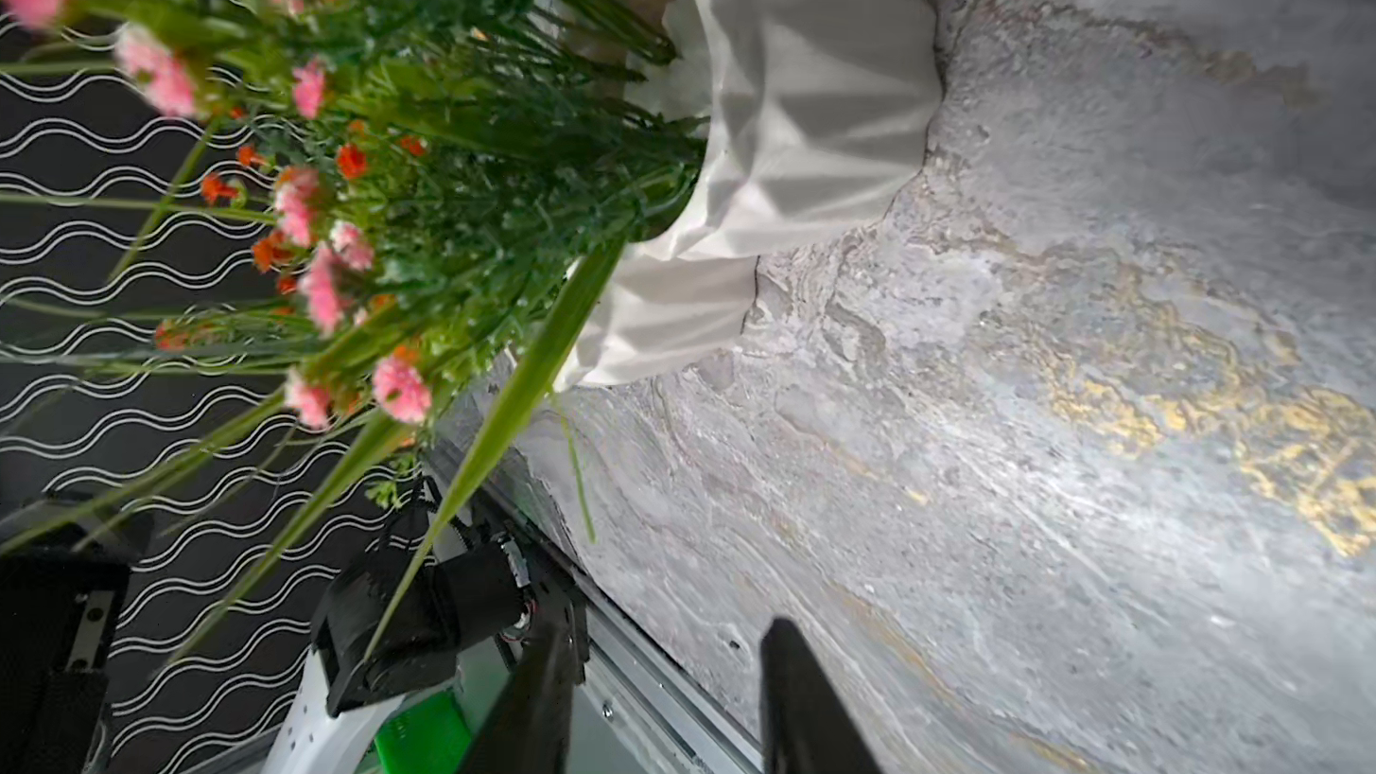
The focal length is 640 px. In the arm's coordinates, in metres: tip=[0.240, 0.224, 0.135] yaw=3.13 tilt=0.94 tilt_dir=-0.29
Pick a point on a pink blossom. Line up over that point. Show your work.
Pink blossom: at (404, 394)
Spot straight below the gripper: (1057, 431)
Error right in the image ≈ -0.033 m
Error up in the image ≈ 0.036 m
Image right, in the arm's axes = (cos(yaw), sin(yaw)) = (cos(3.13), sin(3.13)) = (-1.000, 0.012)
Image up, in the arm's axes = (-sin(yaw), cos(yaw)) = (-0.012, -1.000)
Move = error right · image right + error up · image up = -0.033 · (-1.000, 0.012) + 0.036 · (-0.012, -1.000) = (0.033, -0.036) m
New position = tip + move = (0.240, 0.224) + (0.033, -0.036) = (0.273, 0.188) m
Length of the move = √(0.033² + (-0.036)²) = 0.049 m
Lined up to begin with (within 0.02 m)? 0.049 ≥ 0.02, so no
